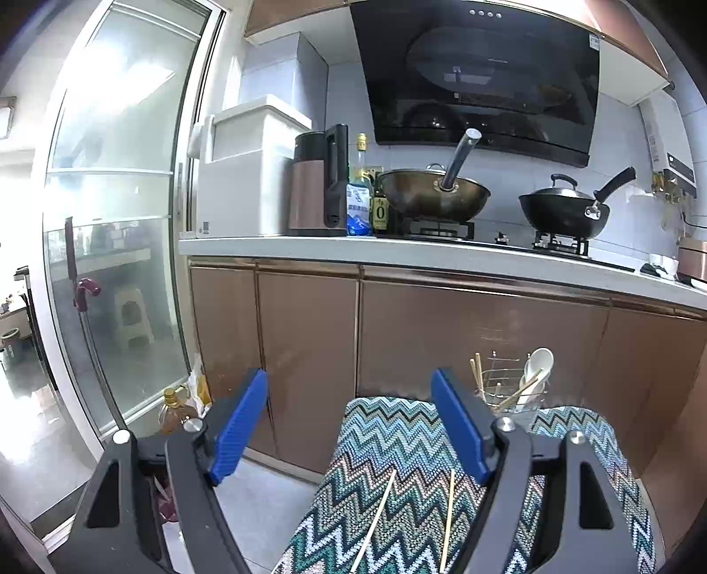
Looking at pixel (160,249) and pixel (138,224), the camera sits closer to pixel (138,224).
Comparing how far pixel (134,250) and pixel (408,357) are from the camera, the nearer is pixel (408,357).
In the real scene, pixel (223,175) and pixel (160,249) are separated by 17.0 in, point to point.
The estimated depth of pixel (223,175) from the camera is 23.3 in.
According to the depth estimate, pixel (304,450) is 28.7 in from the camera.
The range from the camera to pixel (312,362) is 24.7 in.
